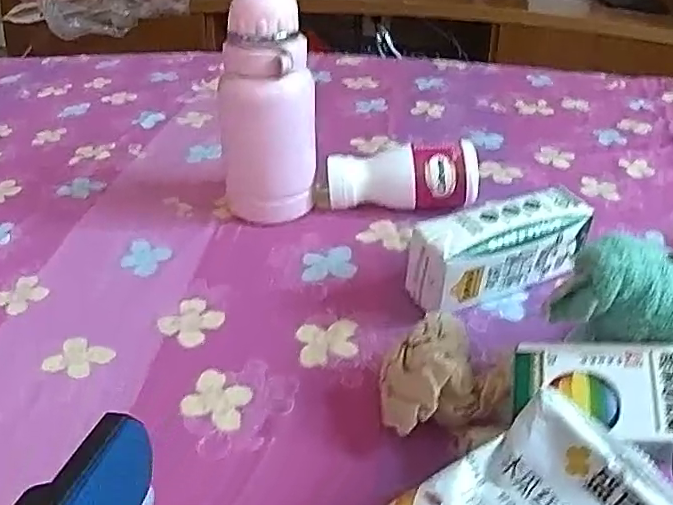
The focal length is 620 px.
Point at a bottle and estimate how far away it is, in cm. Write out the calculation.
Position in the image: (267, 82)
Endpoints: (219, 102), (315, 100)
Apparent span = sqrt((315 - 219)^2 + (102 - 100)^2) = 96 px
Actual span ≈ 6.4 cm
Distance = focal length * actual span / apparent span = 620 * 6.4 / 96 = 41.3 cm
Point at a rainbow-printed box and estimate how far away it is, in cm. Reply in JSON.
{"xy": [639, 389], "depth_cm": 24.3}
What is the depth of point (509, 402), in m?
0.27
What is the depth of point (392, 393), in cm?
27.9
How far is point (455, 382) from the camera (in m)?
0.27
